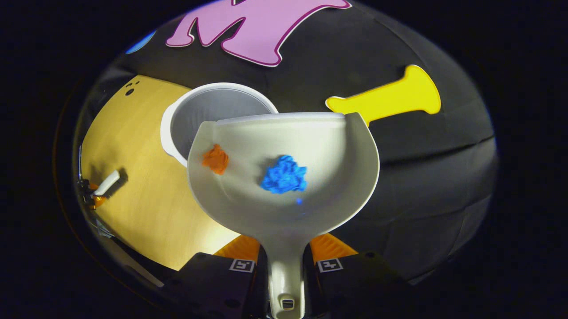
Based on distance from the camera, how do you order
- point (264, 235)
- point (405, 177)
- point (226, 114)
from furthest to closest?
point (405, 177) → point (226, 114) → point (264, 235)

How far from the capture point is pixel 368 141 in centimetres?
13.9

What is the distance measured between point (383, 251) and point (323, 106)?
29.71 inches

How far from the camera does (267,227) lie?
0.402 feet

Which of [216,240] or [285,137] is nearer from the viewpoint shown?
[285,137]

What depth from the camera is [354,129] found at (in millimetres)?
158

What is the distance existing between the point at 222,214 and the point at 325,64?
324 millimetres

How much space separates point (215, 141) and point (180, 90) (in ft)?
1.746

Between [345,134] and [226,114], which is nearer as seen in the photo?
[345,134]

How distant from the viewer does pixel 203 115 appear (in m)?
0.289

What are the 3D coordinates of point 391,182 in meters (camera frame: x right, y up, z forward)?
(0.458, -0.096, 0.482)

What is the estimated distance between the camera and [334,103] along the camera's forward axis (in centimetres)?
30.2

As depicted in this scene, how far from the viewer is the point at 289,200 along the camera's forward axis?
0.155 metres

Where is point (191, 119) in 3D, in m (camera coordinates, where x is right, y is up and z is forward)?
(-0.212, 0.112, 0.256)

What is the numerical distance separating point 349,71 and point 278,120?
0.670 feet

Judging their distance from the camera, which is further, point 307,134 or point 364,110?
point 364,110

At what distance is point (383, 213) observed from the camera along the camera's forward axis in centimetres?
48.8

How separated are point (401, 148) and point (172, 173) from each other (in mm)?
771

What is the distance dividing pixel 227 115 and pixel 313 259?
381mm

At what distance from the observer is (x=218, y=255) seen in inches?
2.65

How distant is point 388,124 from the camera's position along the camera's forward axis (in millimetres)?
302

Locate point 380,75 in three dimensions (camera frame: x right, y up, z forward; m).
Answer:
(0.185, 0.193, 0.175)

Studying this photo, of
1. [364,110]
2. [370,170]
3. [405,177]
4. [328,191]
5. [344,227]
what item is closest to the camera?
[370,170]
